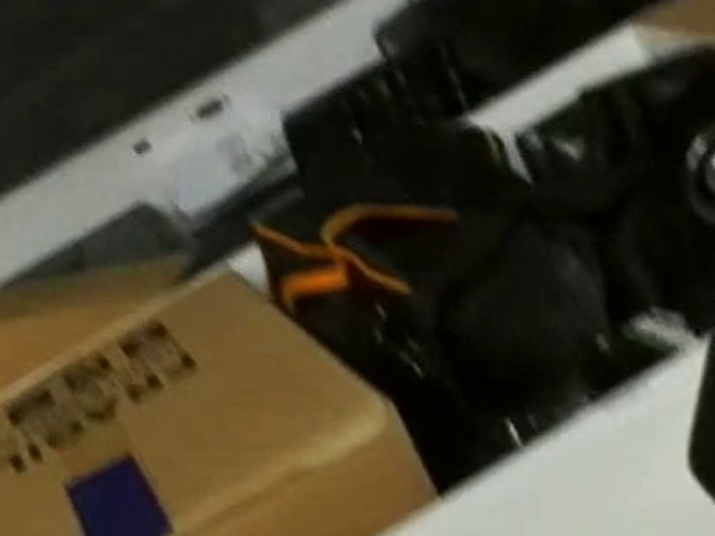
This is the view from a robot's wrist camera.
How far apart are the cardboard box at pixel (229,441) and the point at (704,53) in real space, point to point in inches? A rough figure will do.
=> 17
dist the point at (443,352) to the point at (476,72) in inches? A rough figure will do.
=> 22
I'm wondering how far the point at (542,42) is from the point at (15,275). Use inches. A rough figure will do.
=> 23
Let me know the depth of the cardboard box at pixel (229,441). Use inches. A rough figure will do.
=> 33
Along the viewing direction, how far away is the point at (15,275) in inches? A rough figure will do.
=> 56
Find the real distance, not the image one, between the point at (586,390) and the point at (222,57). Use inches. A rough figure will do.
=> 39
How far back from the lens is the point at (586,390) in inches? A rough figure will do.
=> 35
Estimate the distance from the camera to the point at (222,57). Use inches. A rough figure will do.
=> 68
